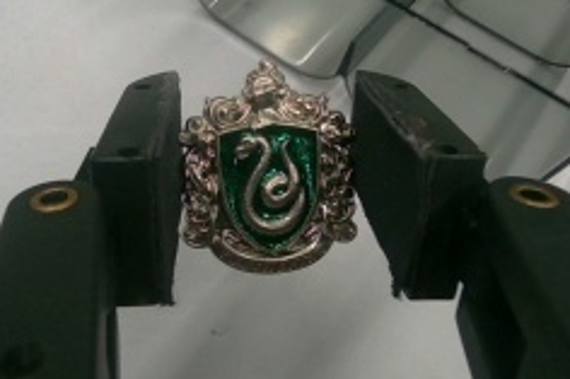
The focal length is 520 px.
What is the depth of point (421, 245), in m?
0.075
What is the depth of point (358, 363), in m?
0.126
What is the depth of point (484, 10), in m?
0.188
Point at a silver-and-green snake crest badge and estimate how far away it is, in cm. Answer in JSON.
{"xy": [269, 203], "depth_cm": 9.3}
